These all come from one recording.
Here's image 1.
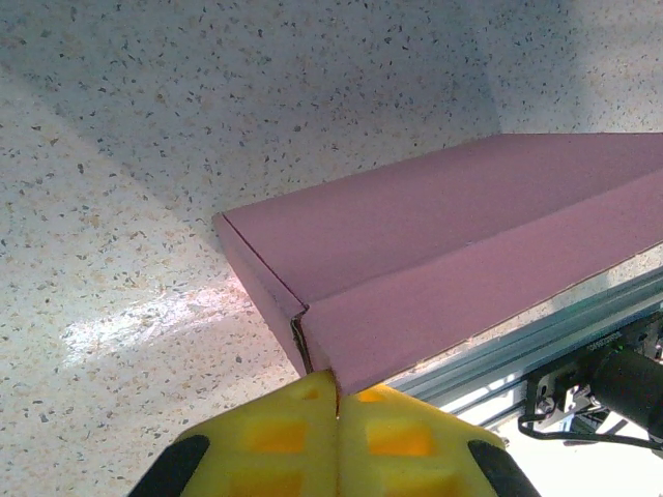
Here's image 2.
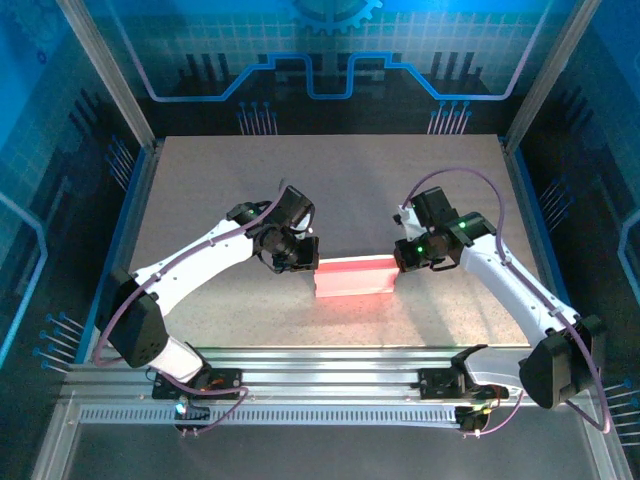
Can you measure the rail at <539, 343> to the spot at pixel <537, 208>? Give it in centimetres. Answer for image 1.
27.6
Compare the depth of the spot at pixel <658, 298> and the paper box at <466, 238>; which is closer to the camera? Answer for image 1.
paper box at <466, 238>
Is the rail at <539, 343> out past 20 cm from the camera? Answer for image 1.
yes
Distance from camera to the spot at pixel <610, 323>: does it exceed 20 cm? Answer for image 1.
yes
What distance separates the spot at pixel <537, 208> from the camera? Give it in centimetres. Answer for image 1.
14.1
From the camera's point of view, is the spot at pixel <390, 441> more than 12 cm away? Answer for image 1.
no
